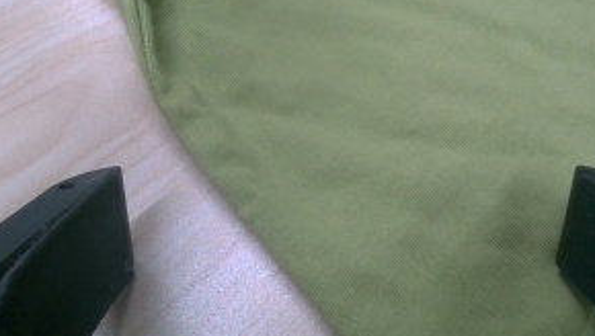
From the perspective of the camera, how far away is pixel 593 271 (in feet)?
0.26

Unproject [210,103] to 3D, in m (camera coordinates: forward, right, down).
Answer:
(0.113, -0.022, -0.017)

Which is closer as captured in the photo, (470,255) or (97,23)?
(470,255)

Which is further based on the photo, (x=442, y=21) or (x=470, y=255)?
(x=442, y=21)

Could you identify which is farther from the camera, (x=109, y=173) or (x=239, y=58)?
(x=239, y=58)

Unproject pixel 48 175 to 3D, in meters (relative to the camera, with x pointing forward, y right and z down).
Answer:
(0.106, -0.060, 0.002)

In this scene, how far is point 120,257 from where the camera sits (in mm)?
81

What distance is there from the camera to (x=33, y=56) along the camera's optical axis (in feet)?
0.40

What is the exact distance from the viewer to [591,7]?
13.0 cm

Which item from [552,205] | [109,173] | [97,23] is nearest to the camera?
[109,173]

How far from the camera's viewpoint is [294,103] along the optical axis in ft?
0.37

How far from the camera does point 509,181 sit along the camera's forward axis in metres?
0.11

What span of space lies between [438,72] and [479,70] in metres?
0.01

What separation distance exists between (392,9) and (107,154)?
0.290ft

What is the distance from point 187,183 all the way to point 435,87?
0.225 ft

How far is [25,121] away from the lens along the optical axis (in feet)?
0.37

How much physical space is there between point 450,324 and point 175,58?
93 mm

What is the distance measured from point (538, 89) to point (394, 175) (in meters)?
0.05

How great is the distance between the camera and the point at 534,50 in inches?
4.83

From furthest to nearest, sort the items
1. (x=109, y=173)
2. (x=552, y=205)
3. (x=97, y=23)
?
1. (x=97, y=23)
2. (x=552, y=205)
3. (x=109, y=173)

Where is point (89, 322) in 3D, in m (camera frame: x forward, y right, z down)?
(0.073, -0.034, 0.025)

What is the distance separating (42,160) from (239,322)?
6.2 centimetres

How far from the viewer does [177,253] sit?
9.8 centimetres
